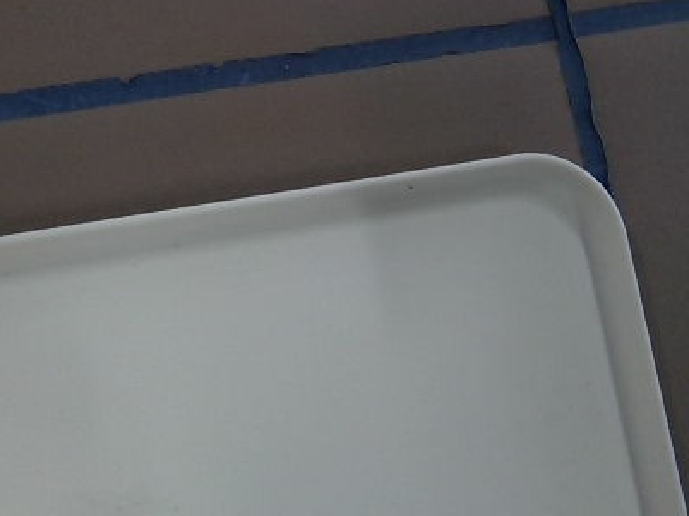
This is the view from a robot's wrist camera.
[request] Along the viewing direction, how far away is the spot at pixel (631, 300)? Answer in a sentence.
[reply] The distance between the lens and the spot at pixel (631, 300) is 29.5 cm.
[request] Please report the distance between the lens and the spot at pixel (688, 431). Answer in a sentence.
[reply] The camera sees the spot at pixel (688, 431) at a depth of 30.3 cm.
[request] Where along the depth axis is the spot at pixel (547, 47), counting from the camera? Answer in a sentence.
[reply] The photo places the spot at pixel (547, 47) at a depth of 30.8 cm.
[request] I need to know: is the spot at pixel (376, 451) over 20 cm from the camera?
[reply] yes
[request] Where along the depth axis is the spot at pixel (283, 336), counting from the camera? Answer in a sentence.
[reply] Seen from the camera, the spot at pixel (283, 336) lies at a depth of 27.6 cm.
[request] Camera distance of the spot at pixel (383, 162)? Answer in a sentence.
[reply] The spot at pixel (383, 162) lies at roughly 29.1 cm from the camera.
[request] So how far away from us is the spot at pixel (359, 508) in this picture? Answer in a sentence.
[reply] The distance from the camera to the spot at pixel (359, 508) is 27.5 cm.
